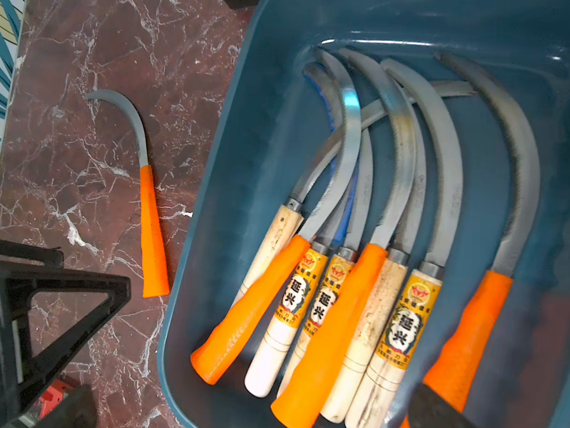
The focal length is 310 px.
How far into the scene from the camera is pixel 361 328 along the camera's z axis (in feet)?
0.815

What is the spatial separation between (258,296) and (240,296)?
2.6 cm

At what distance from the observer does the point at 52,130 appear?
441 mm

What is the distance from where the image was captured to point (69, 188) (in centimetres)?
41.6

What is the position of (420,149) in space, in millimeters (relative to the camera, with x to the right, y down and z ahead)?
(103, -47, 260)

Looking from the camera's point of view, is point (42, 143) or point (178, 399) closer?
point (178, 399)

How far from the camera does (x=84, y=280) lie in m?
0.158

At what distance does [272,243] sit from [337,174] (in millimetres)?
79

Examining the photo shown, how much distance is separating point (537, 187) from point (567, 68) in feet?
0.254

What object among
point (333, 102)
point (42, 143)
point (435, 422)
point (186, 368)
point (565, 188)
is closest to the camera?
point (435, 422)

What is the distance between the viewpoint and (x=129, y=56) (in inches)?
15.71

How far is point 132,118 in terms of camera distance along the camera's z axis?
1.251ft

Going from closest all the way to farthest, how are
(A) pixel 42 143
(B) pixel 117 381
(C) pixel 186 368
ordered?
(C) pixel 186 368, (B) pixel 117 381, (A) pixel 42 143

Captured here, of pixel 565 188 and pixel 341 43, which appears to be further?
pixel 341 43

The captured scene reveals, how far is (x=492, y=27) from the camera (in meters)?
0.247

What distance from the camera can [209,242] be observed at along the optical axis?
0.272 m

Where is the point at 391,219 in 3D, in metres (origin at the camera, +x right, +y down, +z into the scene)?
(0.080, 0.004, 0.253)

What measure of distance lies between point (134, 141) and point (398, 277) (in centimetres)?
33.6

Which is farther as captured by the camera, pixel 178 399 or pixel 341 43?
pixel 341 43

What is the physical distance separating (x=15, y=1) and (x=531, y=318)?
0.871 metres

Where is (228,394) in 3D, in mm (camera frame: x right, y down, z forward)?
(-52, 152, 275)

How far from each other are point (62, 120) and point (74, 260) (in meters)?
0.197

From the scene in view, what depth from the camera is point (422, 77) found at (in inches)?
10.56
